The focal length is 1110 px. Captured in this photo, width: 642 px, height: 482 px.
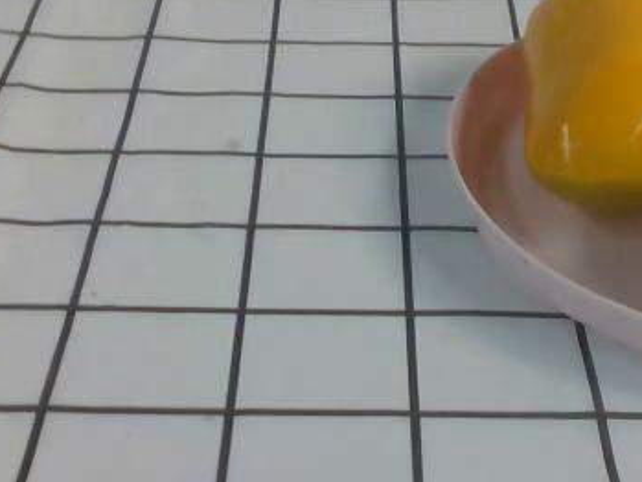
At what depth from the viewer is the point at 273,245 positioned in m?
0.334

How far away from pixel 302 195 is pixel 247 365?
0.256ft

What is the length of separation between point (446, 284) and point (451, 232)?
2.4cm

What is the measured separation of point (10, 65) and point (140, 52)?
4.8cm

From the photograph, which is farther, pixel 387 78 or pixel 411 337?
pixel 387 78

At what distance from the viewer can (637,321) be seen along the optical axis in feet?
0.890

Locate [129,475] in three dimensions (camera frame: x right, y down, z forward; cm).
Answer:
(-4.6, 5.6, 26.5)

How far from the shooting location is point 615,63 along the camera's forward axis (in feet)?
1.013

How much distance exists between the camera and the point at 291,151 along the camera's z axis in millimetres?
375

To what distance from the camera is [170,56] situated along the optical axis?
0.426 m

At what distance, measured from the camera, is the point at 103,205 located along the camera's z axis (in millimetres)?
352

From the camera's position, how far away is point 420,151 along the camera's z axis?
1.225 ft

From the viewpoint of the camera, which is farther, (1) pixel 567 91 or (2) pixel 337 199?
(2) pixel 337 199

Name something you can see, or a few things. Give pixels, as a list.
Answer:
- pink plate (602,280)

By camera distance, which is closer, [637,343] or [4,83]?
[637,343]

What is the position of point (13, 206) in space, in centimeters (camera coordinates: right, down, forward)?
(-9.5, -1.0, 35.2)

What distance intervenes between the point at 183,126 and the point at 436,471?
17.4 cm

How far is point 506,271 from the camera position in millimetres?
323
